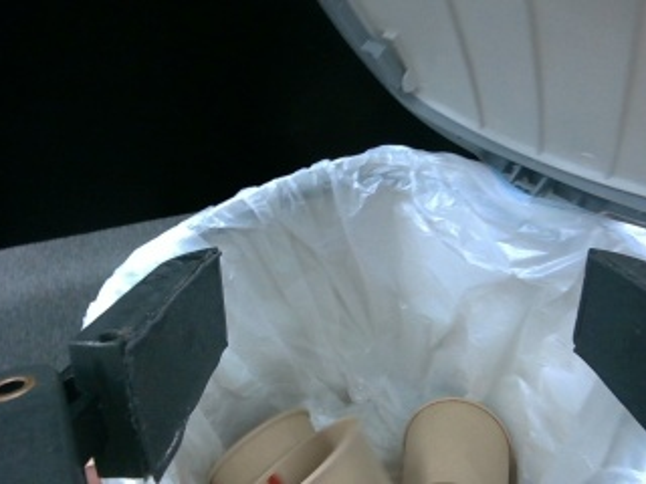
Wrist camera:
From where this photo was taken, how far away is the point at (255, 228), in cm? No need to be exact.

Maybe 22 cm.

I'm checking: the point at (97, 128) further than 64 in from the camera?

no

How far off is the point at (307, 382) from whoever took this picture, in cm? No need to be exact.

It's roughly 31 cm from the lens.

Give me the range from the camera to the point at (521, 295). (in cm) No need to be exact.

The camera is 21 cm from the point at (521, 295).

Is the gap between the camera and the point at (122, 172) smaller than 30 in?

no

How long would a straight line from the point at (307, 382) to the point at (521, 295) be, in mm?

roughly 162 mm

